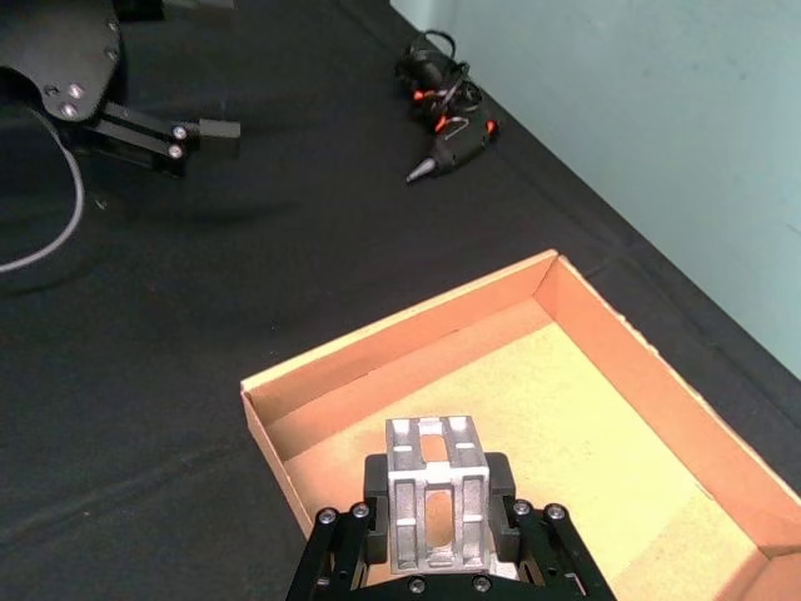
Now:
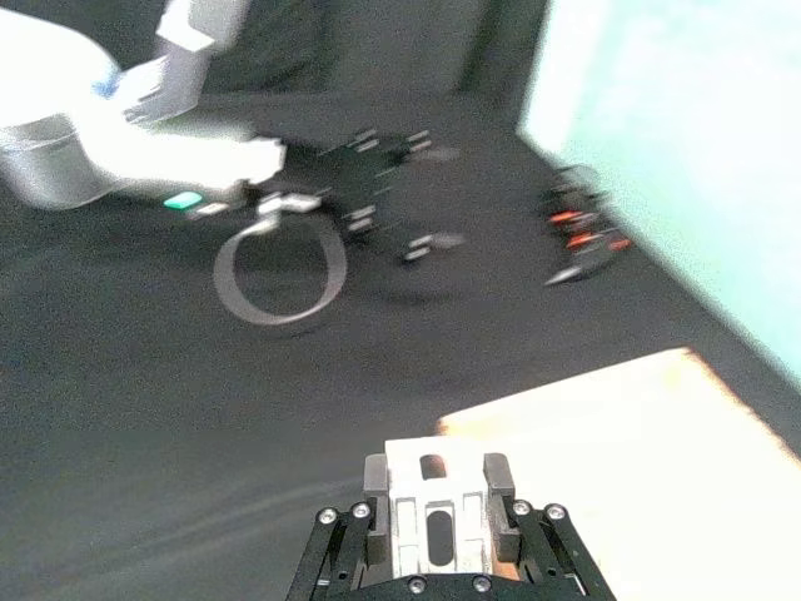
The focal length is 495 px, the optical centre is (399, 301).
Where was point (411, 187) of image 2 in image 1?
[229, 68]
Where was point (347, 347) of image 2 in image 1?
[116, 295]
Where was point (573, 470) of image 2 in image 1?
[429, 422]
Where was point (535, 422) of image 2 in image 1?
[377, 367]
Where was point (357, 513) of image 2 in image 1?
on the gripper
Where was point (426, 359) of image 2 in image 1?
[233, 299]
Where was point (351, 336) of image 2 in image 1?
[123, 279]
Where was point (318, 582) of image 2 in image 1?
on the gripper
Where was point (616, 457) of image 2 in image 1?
[483, 396]
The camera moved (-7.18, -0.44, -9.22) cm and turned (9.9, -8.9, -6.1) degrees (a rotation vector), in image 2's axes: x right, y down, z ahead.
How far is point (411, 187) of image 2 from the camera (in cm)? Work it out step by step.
Match in image 1: (229, 68)
Lens distortion: small
Corrected for the turn = (229, 68) rotated by (-9.9, 8.9, 6.1) degrees = (338, 161)
Disparity in x = 338 - 411 = -73 px
Pixels from centre = 338 - 399 = -61 px
Depth = (focal length * move right - pixels from centre * move ahead) / disparity = (495 * (-7.18) - (-61) * (-9.22)) / (-73) = (-3554.1 - 562.42) / (-73) = -4116.52 / (-73) = 56.4 cm
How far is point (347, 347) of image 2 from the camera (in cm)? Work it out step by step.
Match in image 1: (116, 295)
Lens distortion: small
Corrected for the turn = (116, 295) rotated by (-9.9, 8.9, 6.1) degrees = (206, 354)
Disparity in x = 206 - 347 = -141 px
Pixels from centre = 206 - 399 = -193 px
Depth = (focal length * move right - pixels from centre * move ahead) / disparity = (495 * (-7.18) - (-193) * (-9.22)) / (-141) = (-3554.1 - 1779.46) / (-141) = -5333.56 / (-141) = 37.8 cm
